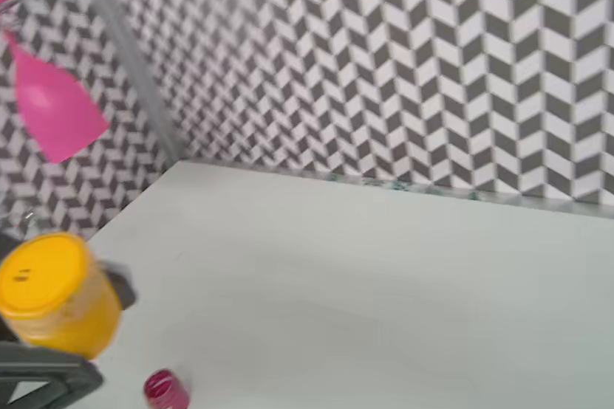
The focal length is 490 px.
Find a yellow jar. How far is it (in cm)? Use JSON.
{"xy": [52, 293], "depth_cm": 16.0}
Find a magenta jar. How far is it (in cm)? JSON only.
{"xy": [165, 392], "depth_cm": 43.4}
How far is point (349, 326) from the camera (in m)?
0.468
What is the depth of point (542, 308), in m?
0.423
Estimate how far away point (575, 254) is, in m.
0.459
